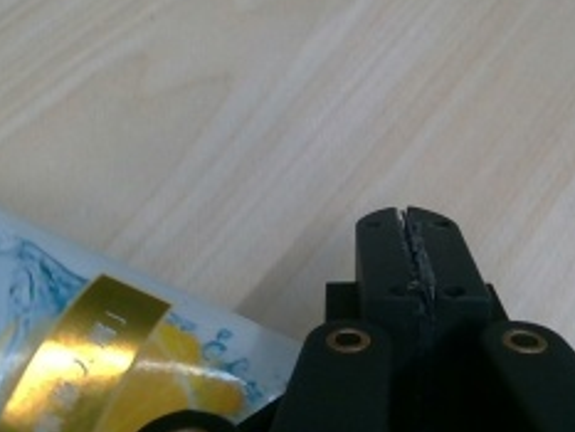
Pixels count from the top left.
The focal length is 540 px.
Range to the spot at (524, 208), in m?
Approximately 0.133 m
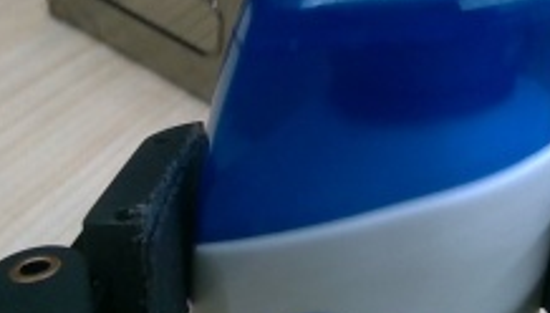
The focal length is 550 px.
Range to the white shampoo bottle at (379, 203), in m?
Approximately 0.069 m
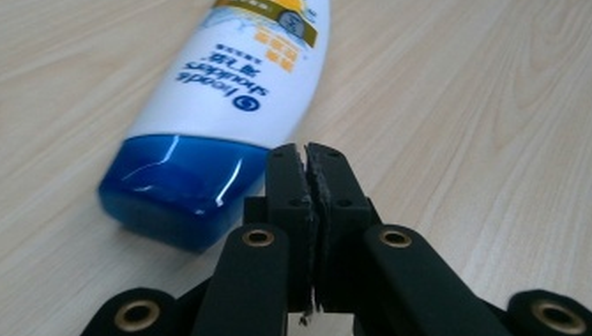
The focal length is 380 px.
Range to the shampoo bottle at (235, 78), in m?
Approximately 0.145 m
